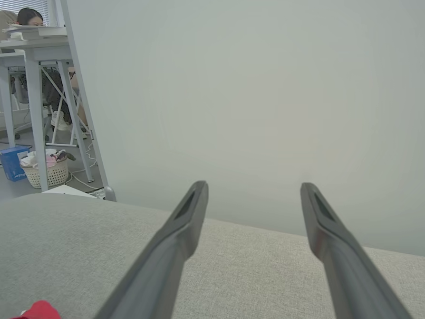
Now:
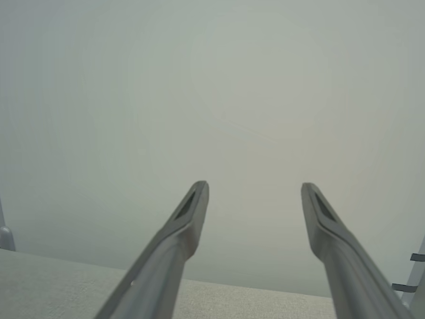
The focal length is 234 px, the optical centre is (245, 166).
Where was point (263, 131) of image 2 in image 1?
[343, 81]
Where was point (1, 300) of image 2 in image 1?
[121, 239]
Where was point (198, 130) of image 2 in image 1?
[272, 86]
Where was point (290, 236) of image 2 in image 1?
[371, 195]
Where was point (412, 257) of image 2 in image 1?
out of view
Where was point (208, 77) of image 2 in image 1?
[281, 28]
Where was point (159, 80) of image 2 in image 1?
[231, 38]
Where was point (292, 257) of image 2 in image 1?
[372, 217]
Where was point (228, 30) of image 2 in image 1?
out of view
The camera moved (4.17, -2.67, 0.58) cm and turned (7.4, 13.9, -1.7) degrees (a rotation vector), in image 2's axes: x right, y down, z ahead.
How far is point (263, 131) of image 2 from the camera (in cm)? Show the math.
Same point in image 1: (343, 81)
Lens distortion: small
Without the rotation = (343, 81) rotated by (-7.4, -13.9, 1.7) degrees = (281, 120)
Disparity in x = 281 - 263 = 18 px
Pixels from centre = 281 - 245 = 36 px
Depth = (focal length * move right - pixels from centre * move ahead) / disparity = (234 * 4.17 - 36 * 0.58) / 18 = (975.78 - 20.88) / 18 = 954.9 / 18 = 53.0 cm
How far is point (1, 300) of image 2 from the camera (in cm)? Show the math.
Same point in image 1: (121, 239)
Lens distortion: too large to triangulate
Depth ~ 31.7 cm
